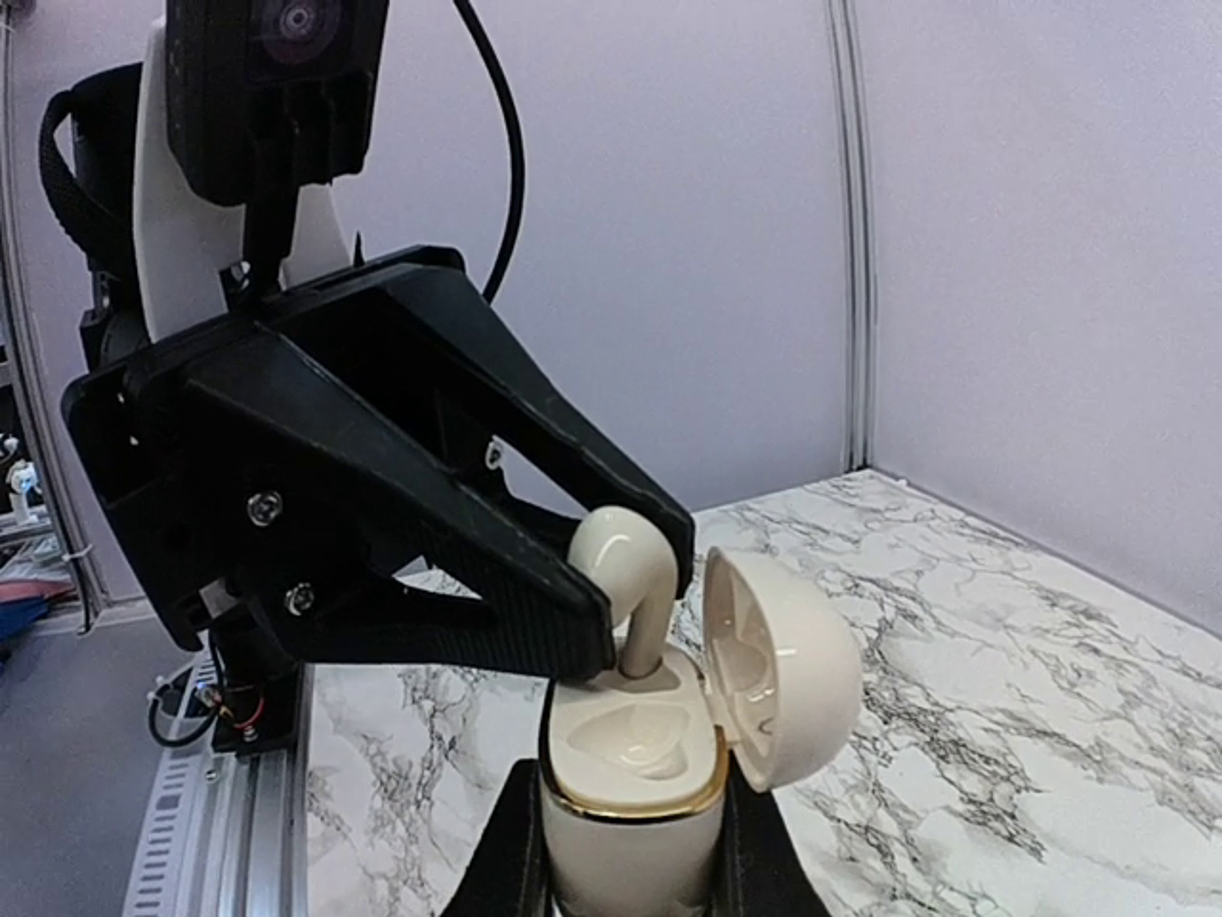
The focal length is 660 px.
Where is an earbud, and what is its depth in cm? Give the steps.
Pixel: (631, 562)
Edges: (597, 508), (665, 647)
Size in the image = sqrt((665 - 597)^2 + (647 - 508)^2) = 155 px
Actual size: about 2.3 cm
Depth = focal length * actual size / size in the image = 660 * 2.3 / 155 = 9.8 cm
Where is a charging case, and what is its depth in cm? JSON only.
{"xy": [640, 812], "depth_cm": 6.1}
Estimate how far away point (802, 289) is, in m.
0.827
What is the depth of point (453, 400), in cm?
12.3
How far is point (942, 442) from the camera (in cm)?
75.3
